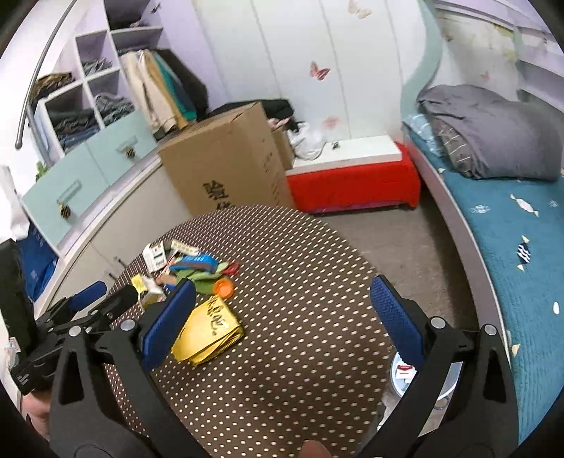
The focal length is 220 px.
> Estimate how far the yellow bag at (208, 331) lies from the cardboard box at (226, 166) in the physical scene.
0.734 meters.
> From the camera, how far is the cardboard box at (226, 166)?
0.848 meters.
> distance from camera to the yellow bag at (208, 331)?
0.213 meters.
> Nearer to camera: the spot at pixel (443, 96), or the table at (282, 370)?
The table at (282, 370).
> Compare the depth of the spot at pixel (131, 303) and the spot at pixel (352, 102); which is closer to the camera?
The spot at pixel (131, 303).
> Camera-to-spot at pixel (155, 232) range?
0.854 meters.
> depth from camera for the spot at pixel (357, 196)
1.241 meters.
